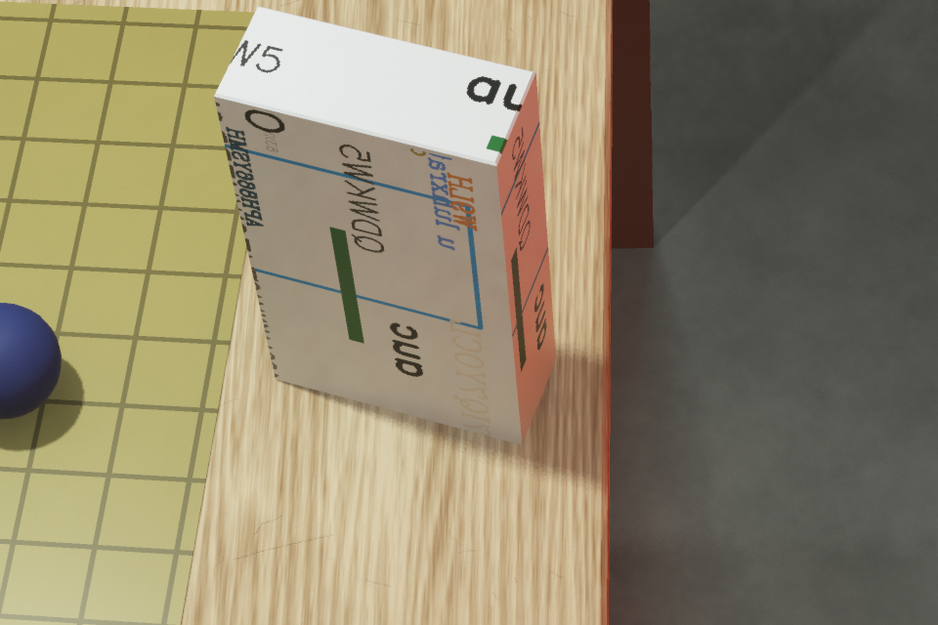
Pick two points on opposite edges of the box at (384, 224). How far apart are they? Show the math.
Actual span ≈ 10.7 cm
Opposite edges: (234, 188), (548, 263)
Span in the image = √((548 − 234)² + (263 − 188)²) = 323 px
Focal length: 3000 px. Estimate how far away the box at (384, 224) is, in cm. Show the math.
Distance from the camera = focal length × actual span / span in the image = 3000 × 10.7 / 323 = 99.4 cm
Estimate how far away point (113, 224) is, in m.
1.080
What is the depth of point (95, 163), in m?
1.095
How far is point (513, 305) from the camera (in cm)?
95.2
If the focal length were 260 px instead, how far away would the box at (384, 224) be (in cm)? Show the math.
Distance from the camera = focal length × actual span / span in the image = 260 × 10.7 / 323 = 8.6 cm
